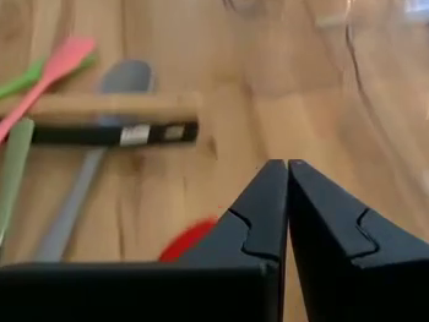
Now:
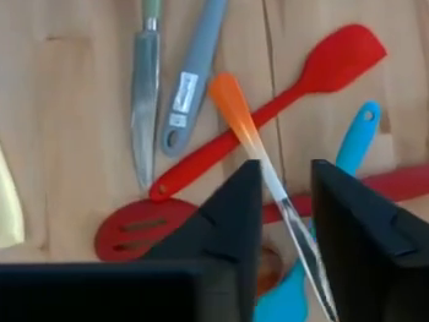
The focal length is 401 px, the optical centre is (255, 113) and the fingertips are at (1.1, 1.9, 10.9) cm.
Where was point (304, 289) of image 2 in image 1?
out of view
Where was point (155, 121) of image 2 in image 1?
out of view
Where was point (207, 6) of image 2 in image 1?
[55, 219]
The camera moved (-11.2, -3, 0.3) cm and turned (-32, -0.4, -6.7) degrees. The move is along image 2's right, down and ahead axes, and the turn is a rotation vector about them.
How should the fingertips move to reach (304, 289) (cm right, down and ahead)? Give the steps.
Same point in image 1: out of view, so can't triangulate
Depth by eye ≈ 29.6 cm
Right of the camera = (x - centre x) * depth / focal length = (304 - 255) * 29.6 / 401 = 3.6 cm
Down from the camera = (y - centre y) * depth / focal length = (289 - 113) * 29.6 / 401 = 13.0 cm
From the fingertips = (right, down, depth) - fingertips = (3.6, 13.0, 29.6) - (1.1, 1.9, 10.9) = (2.5, 11.1, 18.7) cm
Would the fingertips close on that exact spot? no
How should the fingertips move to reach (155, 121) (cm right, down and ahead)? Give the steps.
Same point in image 1: out of view, so can't triangulate
Depth by eye ≈ 29.7 cm
Right of the camera = (x - centre x) * depth / focal length = (155 - 255) * 29.7 / 401 = -7.4 cm
Down from the camera = (y - centre y) * depth / focal length = (121 - 113) * 29.7 / 401 = 0.6 cm
From the fingertips = (right, down, depth) - fingertips = (-7.4, 0.6, 29.7) - (1.1, 1.9, 10.9) = (-8.5, -1.3, 18.8) cm
Would the fingertips close on that exact spot? no
